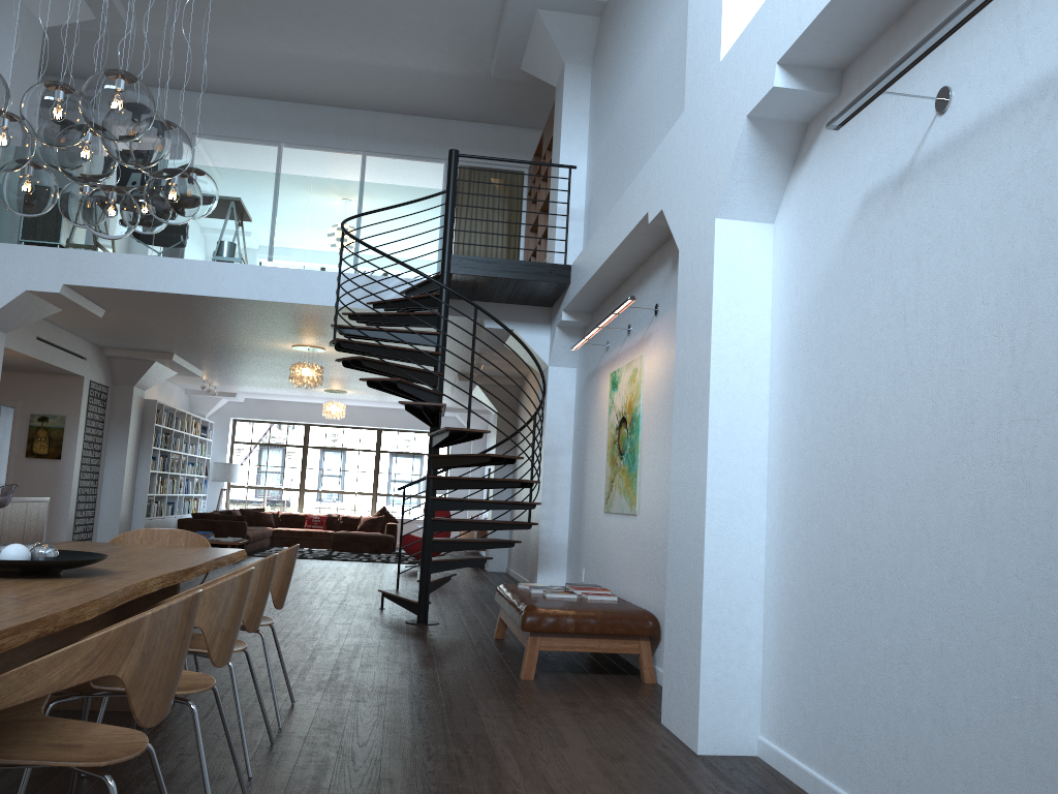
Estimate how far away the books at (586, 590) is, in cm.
690.1
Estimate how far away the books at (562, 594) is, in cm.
656.4
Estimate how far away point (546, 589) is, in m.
6.80
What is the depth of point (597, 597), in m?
6.56
